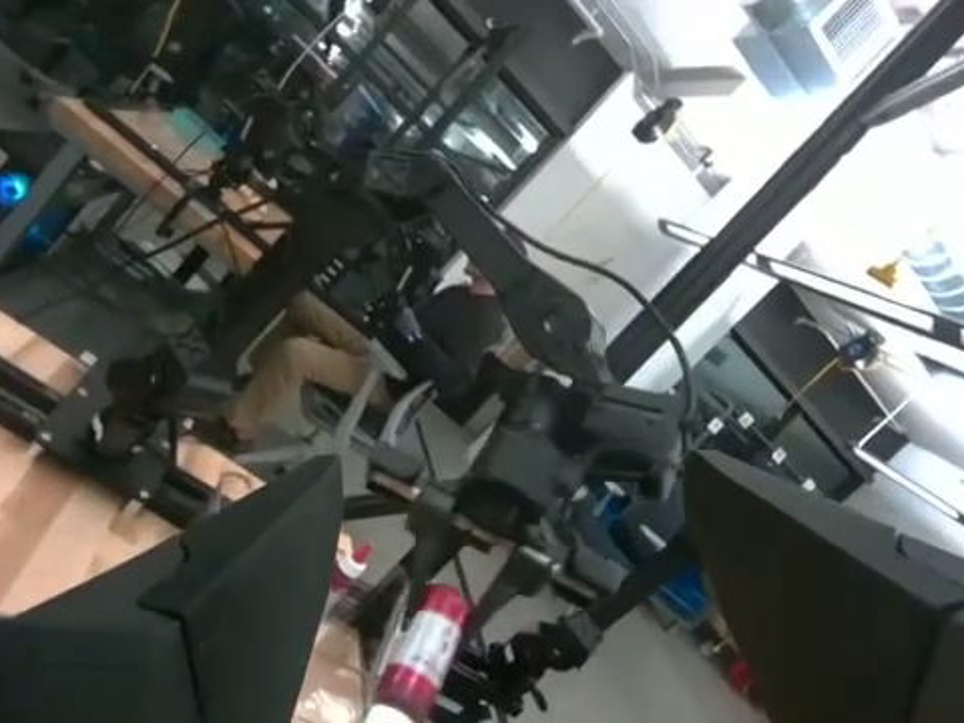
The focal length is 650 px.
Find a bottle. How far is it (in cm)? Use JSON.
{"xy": [422, 655], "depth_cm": 38.0}
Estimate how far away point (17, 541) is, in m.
0.54
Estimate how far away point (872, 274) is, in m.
2.58
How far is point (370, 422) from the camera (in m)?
2.51
